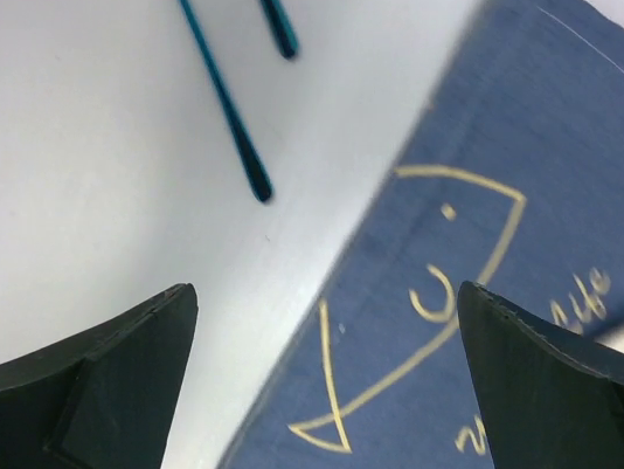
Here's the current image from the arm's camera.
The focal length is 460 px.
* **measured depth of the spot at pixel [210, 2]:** 231 mm.
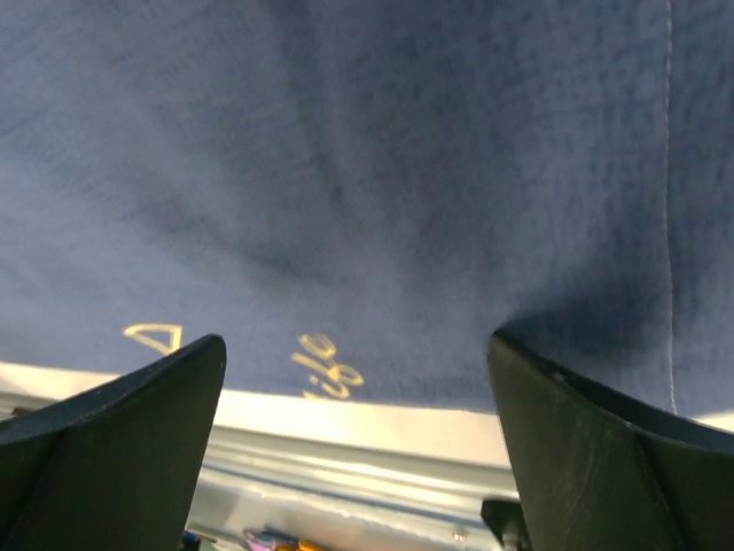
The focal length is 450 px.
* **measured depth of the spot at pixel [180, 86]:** 107 mm.
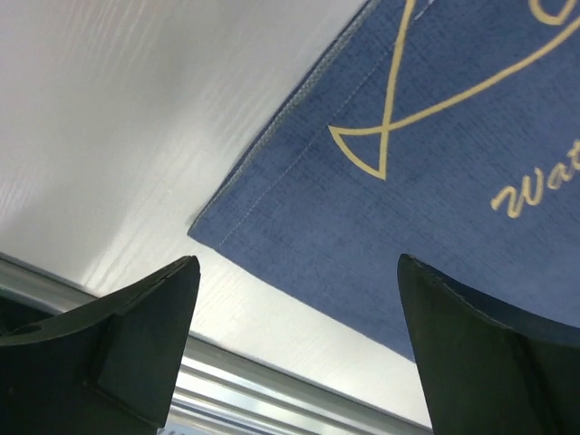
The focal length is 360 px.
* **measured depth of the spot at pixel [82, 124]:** 188 mm.
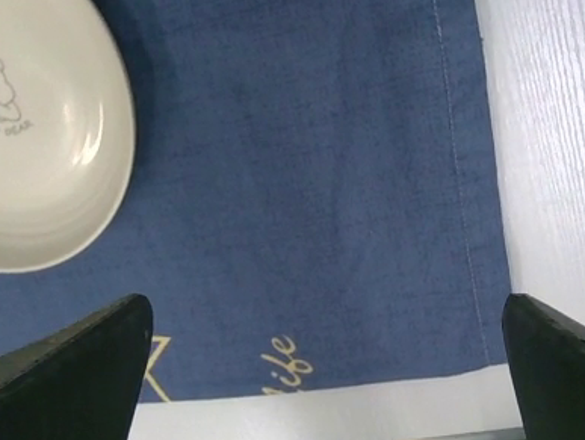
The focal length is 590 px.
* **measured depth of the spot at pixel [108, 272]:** 382 mm.
